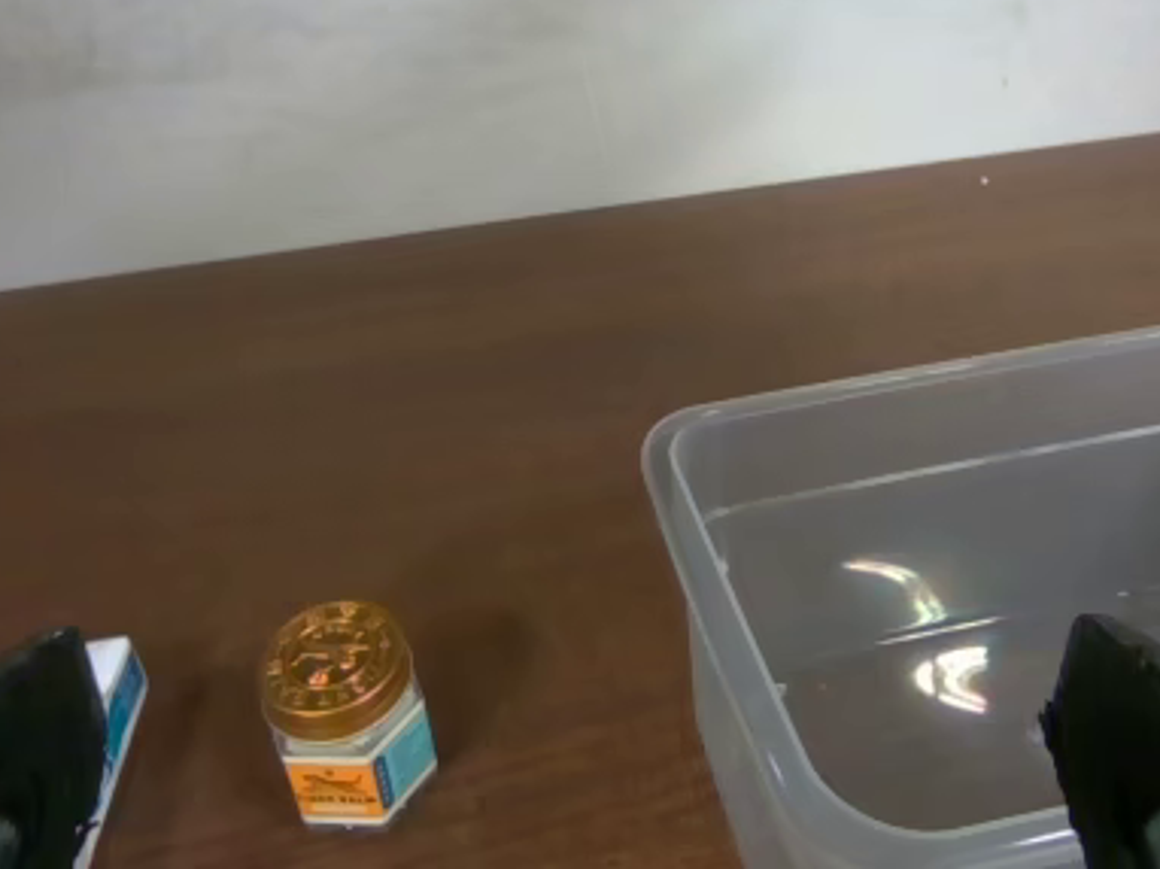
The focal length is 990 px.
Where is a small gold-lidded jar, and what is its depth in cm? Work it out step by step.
Pixel: (344, 706)
Edge pixels: (274, 733), (419, 698)
Size in pixels = √((419 - 274)² + (733 - 698)²) = 149 px
True size ≈ 3.7 cm
Depth = focal length × true size / size in pixels = 990 × 3.7 / 149 = 24.6 cm
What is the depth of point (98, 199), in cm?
57.7
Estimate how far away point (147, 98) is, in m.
0.556
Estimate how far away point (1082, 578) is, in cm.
31.3
